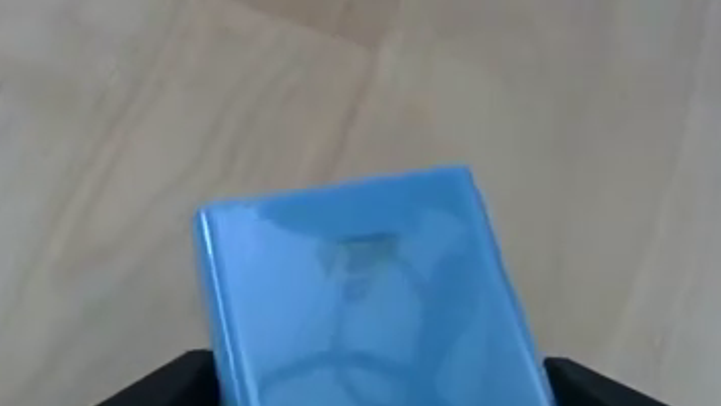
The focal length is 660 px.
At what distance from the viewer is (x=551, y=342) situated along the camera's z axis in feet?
0.401

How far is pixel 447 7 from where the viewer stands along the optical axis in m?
0.153

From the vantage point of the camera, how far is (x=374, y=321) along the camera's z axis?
8.8 cm

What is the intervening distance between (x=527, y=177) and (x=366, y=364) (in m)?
0.067

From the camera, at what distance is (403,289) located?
91 mm

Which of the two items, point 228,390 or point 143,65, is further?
point 143,65

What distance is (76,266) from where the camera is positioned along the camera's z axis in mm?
111

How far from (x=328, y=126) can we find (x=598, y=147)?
0.058 m

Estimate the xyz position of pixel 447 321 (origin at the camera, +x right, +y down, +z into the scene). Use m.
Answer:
(0.012, 0.016, 0.090)

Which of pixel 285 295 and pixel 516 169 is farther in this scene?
pixel 516 169

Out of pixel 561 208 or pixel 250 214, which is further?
pixel 561 208

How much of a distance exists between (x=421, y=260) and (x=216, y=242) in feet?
0.095

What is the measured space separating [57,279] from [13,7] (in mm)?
60

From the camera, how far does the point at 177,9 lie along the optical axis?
5.48 inches

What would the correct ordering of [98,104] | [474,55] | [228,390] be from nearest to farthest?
[228,390], [98,104], [474,55]

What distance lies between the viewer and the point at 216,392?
104 millimetres

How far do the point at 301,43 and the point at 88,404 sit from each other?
83mm

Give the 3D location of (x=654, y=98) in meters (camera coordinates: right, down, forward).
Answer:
(0.065, -0.023, 0.153)

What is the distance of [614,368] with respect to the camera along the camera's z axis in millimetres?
123

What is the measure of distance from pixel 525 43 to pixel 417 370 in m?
0.092

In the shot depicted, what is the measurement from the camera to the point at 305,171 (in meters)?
0.128

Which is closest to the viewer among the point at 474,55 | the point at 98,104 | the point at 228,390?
the point at 228,390

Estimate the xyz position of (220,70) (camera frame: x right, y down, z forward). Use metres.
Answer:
(-0.029, -0.027, 0.135)
